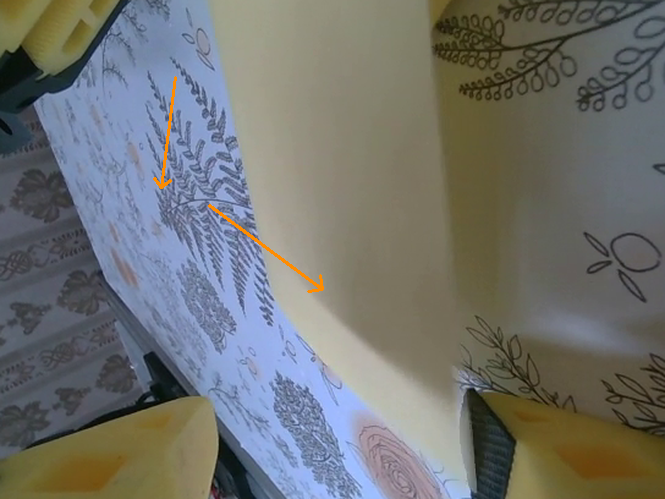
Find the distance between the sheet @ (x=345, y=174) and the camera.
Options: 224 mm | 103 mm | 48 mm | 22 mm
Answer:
103 mm
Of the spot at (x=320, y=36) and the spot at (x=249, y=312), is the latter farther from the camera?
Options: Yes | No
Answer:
Yes
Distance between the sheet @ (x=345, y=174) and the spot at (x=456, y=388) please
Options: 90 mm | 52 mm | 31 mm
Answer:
52 mm
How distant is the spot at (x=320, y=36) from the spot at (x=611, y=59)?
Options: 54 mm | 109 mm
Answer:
54 mm
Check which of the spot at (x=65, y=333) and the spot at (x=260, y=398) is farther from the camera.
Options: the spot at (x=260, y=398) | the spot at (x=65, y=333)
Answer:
the spot at (x=65, y=333)
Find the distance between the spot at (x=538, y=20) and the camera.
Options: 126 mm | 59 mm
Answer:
59 mm
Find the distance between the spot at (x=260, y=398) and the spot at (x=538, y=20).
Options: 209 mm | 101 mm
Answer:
209 mm
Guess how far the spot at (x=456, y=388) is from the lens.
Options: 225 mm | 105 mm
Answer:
105 mm
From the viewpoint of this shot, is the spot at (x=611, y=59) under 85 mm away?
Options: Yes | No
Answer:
Yes
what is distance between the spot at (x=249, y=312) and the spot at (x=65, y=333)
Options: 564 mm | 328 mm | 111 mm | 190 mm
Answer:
564 mm
